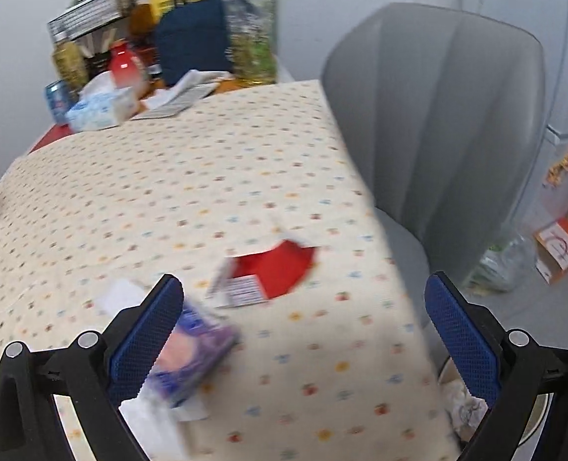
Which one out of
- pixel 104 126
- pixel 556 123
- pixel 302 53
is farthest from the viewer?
pixel 302 53

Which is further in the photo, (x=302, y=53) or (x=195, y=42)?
(x=302, y=53)

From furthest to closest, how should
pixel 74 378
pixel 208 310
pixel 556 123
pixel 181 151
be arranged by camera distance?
pixel 556 123, pixel 181 151, pixel 208 310, pixel 74 378

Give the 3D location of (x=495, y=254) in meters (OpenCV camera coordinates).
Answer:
(0.685, 0.103, 0.823)

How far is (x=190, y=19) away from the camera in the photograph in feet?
1.657

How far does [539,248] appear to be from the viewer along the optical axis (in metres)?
0.919

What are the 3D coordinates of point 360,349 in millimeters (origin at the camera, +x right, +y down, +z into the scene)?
(50, 82, 190)

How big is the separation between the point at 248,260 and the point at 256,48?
0.442 metres

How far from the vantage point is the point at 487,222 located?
38.6 cm

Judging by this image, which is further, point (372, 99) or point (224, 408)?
point (372, 99)

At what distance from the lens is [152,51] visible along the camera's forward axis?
68.2 centimetres

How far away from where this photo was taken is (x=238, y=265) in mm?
233

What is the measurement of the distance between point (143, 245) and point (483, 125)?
50.5 centimetres

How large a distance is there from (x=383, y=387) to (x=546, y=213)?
119.5cm

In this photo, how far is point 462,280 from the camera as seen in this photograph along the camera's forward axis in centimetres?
46.9

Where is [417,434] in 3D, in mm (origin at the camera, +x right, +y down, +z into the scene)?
(77, 128, 142)

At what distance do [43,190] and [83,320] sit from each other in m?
0.302

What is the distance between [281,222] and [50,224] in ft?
1.019

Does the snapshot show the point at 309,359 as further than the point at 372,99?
No

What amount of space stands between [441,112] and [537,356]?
1.784 feet

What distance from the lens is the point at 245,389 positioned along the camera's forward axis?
0.591ft

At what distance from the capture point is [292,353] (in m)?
0.195

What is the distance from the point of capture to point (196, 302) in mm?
231
